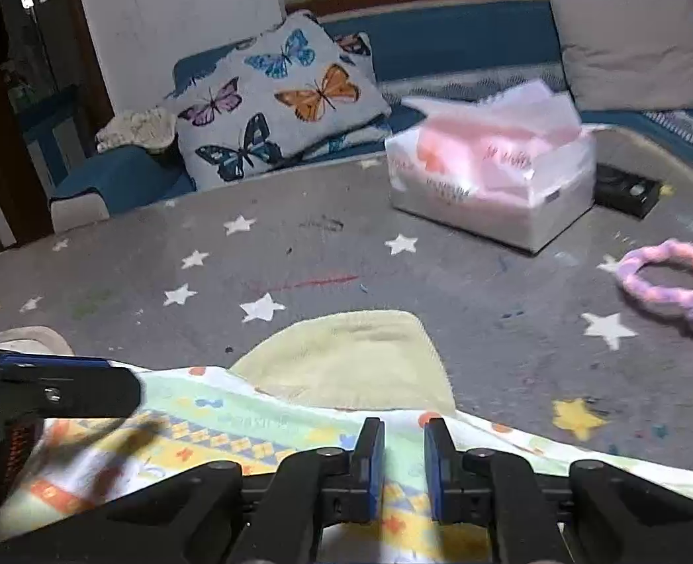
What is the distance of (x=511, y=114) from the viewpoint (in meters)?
0.28

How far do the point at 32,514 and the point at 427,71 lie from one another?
67.97 inches

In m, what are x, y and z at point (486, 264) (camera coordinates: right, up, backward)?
(0.082, 0.011, -0.284)

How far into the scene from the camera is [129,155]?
131.6 cm

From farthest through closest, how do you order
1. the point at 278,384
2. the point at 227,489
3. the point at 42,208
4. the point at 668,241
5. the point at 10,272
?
the point at 42,208, the point at 10,272, the point at 668,241, the point at 278,384, the point at 227,489

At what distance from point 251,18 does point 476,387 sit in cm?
186.5

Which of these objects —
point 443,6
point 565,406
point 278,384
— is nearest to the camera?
point 565,406

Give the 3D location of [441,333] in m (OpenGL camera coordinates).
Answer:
(0.048, -0.026, -0.246)

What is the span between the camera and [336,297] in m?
0.29

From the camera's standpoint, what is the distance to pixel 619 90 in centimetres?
140.0

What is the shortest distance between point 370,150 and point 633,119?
0.87m

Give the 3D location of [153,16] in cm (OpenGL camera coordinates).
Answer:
(-78.7, 105.1, -164.7)

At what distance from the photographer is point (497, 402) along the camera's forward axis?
0.20 metres

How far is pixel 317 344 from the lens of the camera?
231 mm

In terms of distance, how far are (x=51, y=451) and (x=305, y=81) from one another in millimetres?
1368

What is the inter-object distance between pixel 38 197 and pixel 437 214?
2713 mm

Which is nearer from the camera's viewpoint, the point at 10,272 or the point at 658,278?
the point at 658,278

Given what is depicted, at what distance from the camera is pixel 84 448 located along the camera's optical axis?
0.20m

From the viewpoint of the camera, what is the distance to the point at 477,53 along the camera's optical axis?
5.155ft

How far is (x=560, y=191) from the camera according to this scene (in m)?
0.28

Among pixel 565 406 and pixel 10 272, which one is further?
pixel 10 272

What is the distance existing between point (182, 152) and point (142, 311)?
4.031 feet

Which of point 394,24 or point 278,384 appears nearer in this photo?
point 278,384
